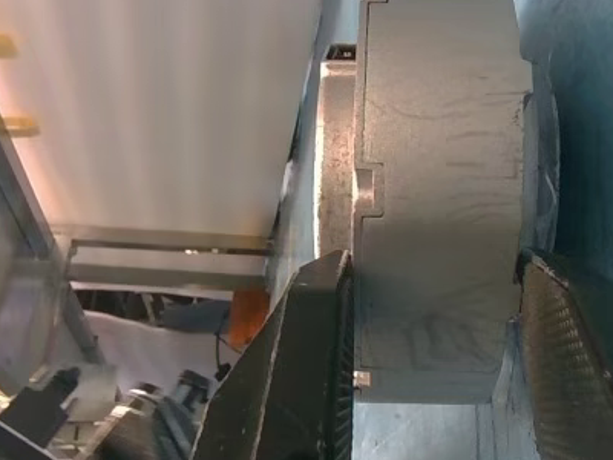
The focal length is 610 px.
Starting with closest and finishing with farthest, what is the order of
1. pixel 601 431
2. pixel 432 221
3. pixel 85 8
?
pixel 601 431
pixel 432 221
pixel 85 8

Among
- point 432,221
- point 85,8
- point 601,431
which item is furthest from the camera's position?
point 85,8

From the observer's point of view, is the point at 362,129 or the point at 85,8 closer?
the point at 362,129

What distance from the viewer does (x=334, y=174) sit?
0.347 ft

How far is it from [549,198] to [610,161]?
25 millimetres

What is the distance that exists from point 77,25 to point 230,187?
1.055 ft

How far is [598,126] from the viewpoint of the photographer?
0.384 ft

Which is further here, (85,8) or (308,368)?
(85,8)

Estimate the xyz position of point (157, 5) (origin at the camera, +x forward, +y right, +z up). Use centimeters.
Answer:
(70.0, -17.1, 25.9)

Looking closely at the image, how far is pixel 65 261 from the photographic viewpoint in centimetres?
109.0

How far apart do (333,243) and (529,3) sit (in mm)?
102

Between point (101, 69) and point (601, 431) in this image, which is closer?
point (601, 431)

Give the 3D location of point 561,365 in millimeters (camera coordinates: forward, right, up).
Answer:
(75, 32, -17)

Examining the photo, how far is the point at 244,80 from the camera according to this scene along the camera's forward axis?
78.4cm

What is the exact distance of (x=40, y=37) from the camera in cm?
75.1

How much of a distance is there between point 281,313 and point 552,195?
2.00 inches

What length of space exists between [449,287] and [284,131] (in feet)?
2.528

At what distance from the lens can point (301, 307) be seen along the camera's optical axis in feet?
0.255

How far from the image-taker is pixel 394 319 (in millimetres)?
97

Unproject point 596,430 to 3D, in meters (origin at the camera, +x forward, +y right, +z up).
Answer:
(0.065, 0.032, -0.022)

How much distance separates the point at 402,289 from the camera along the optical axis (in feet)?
0.308

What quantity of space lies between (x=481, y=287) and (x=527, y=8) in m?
0.103

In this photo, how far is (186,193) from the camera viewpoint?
972 millimetres
